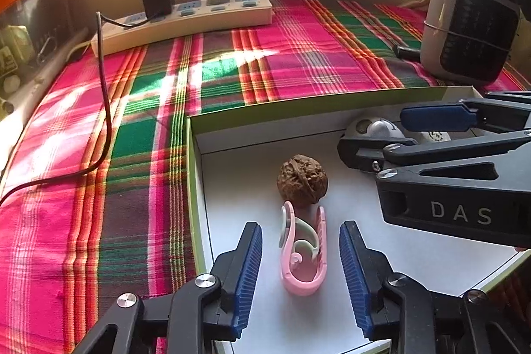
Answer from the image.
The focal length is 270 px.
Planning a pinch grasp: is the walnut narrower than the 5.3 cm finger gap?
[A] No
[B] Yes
[B]
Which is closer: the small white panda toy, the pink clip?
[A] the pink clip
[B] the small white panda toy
[A]
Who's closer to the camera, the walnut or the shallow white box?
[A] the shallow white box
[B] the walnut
[A]
